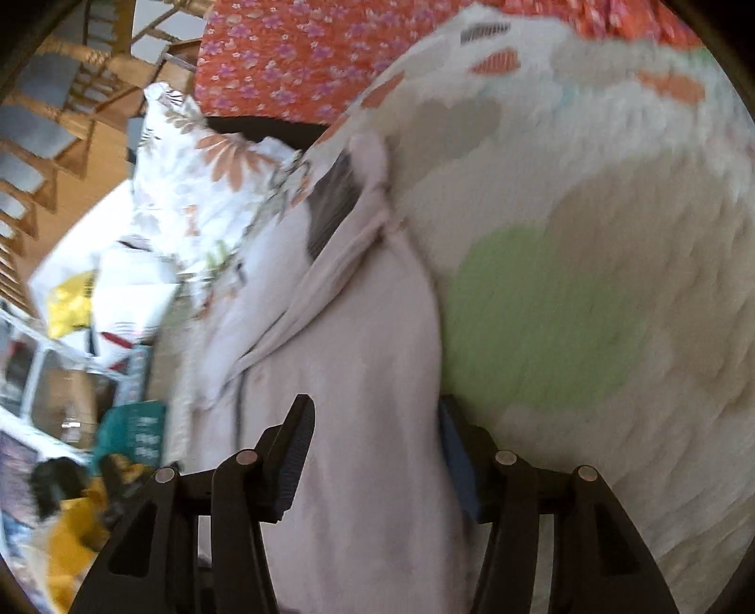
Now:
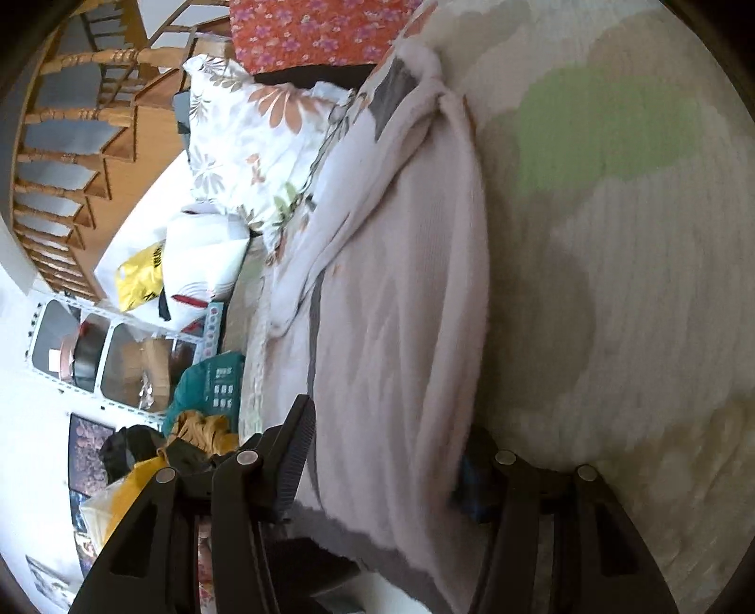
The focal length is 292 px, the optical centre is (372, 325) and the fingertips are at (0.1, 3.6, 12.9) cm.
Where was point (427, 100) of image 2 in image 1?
[367, 236]
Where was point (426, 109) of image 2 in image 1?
[365, 246]
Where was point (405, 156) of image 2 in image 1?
[337, 291]
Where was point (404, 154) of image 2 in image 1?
[336, 289]
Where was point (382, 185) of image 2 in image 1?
[311, 314]
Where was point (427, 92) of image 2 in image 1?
[368, 223]
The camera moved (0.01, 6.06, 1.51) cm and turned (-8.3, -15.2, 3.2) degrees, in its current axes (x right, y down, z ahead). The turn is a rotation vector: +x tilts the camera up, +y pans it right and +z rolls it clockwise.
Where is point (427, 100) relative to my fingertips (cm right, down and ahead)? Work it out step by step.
Same point in image 1: (367, 236)
Lens distortion: too large to triangulate
Depth ≈ 14.2 cm
Right of the camera ≈ 3.5 cm
Down from the camera ≈ -14.2 cm
Offset = (right, down, depth) − fingertips = (3.5, -14.2, 14.2) − (0.1, 3.6, 12.9) = (3.4, -17.8, 1.3) cm
Between the fingers? no
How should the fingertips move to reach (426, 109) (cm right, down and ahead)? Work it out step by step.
Same point in image 1: (365, 246)
Lens distortion: too large to triangulate
Depth ≈ 14.6 cm
Right of the camera ≈ 3.4 cm
Down from the camera ≈ -13.7 cm
Offset = (right, down, depth) − fingertips = (3.4, -13.7, 14.6) − (0.1, 3.6, 12.9) = (3.3, -17.3, 1.7) cm
Between the fingers? no
